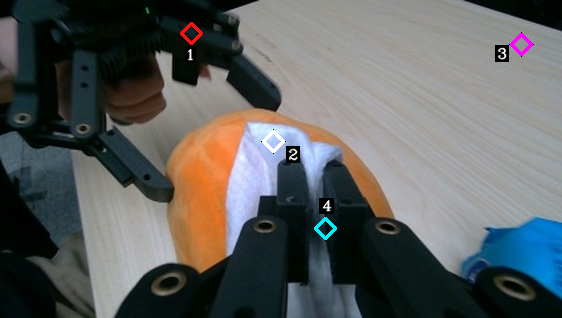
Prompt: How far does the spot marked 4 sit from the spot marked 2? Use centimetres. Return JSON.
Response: {"value_cm": 4.3}

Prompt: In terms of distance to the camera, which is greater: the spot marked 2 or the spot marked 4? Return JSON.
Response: {"value": "spot marked 2"}

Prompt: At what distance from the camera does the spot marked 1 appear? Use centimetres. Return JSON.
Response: {"value_cm": 17.6}

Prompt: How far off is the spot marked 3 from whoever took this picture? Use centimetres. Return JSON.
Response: {"value_cm": 36.8}

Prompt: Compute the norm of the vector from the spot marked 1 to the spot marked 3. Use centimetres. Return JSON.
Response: {"value_cm": 41.7}

